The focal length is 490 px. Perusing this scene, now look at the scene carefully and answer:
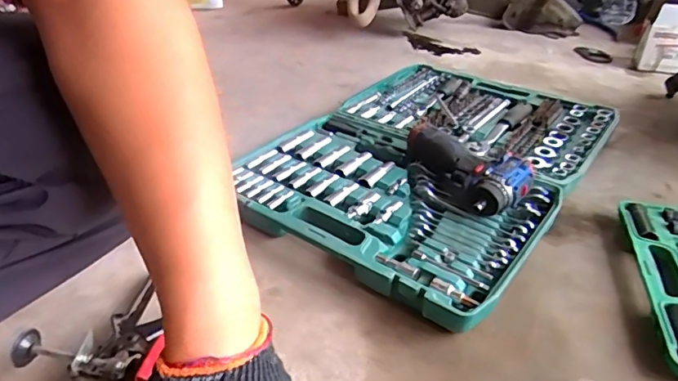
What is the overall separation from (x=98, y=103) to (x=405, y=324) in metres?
0.427

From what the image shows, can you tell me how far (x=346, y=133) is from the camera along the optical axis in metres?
0.901

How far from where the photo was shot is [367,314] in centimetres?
59.4

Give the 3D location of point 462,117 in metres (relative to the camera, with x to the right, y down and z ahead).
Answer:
(0.232, -0.137, 0.924)

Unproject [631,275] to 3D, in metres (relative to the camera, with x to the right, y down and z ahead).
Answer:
(0.373, 0.108, 0.629)

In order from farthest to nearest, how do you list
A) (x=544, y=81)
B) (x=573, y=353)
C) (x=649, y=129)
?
(x=544, y=81) → (x=649, y=129) → (x=573, y=353)

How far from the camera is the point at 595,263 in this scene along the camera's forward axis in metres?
0.655

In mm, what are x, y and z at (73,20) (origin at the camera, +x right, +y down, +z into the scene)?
(-150, -96, 278)

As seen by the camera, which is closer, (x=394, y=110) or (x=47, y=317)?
(x=47, y=317)

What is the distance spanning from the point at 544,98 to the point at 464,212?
43.0 cm

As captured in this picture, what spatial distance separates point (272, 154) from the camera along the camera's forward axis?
0.849 meters

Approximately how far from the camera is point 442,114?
94.4cm

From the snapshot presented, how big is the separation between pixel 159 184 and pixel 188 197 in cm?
1.6

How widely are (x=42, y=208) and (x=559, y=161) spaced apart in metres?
0.747

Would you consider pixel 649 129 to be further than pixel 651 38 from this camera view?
No

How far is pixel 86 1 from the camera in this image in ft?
0.897

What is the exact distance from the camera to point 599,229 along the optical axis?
72.1 cm

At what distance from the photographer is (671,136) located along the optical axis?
0.974 meters

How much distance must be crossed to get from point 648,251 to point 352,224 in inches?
15.13

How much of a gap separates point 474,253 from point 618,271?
0.627 feet

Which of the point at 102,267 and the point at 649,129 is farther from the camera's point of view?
the point at 649,129

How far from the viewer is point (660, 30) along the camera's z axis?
122.4 centimetres

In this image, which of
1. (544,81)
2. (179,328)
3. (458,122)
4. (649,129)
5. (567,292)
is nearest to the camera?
(179,328)
